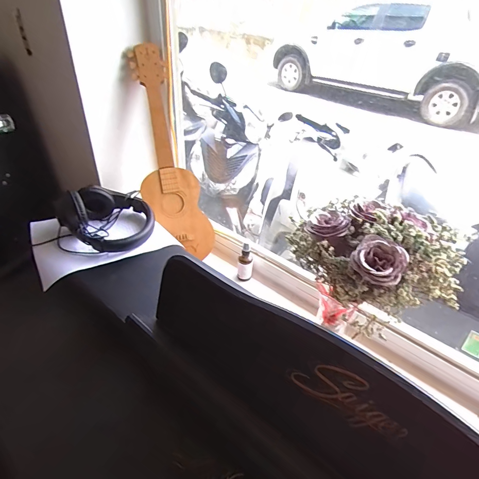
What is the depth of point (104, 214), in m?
0.633
